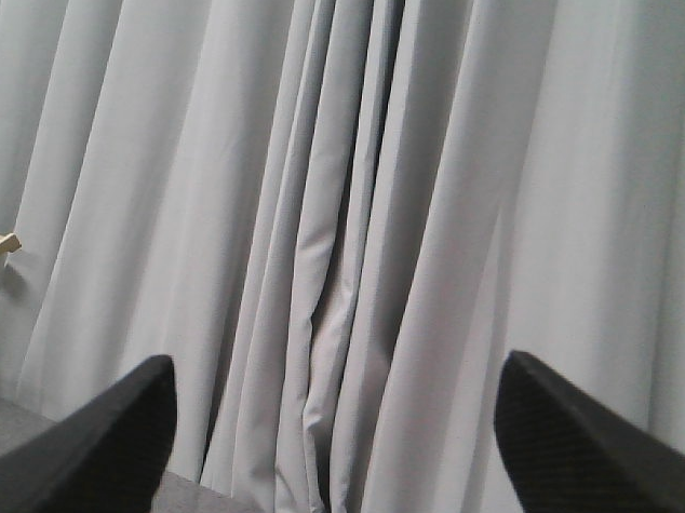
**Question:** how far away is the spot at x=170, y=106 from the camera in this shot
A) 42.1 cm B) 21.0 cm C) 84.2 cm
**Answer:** C

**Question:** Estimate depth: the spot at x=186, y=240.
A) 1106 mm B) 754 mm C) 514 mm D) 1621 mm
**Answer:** B

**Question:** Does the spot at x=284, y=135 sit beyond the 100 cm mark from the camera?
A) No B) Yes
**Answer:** A

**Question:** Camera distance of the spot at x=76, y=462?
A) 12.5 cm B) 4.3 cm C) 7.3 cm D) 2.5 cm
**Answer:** C

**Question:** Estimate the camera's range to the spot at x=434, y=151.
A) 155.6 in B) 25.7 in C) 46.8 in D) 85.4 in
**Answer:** B

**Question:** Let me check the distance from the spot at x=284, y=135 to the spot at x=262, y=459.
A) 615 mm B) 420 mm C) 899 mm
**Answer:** B

